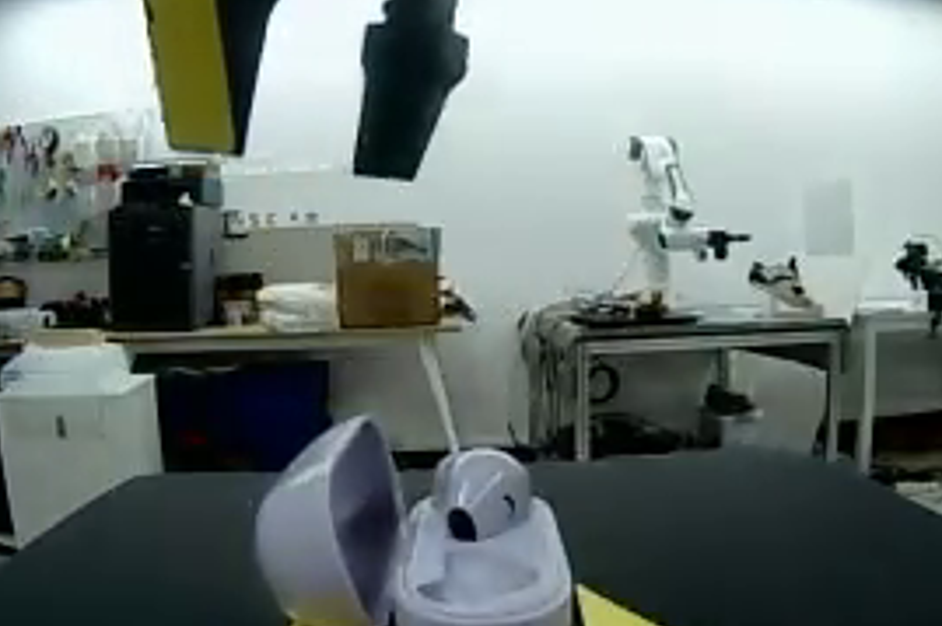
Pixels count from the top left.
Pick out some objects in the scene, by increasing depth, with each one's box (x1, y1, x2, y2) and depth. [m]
white wireless earbud: [431, 448, 532, 542]; 0.106 m
white desk: [529, 308, 851, 462]; 2.346 m
cardboard box: [336, 224, 441, 329]; 2.481 m
black coffee machine: [109, 161, 221, 332]; 2.508 m

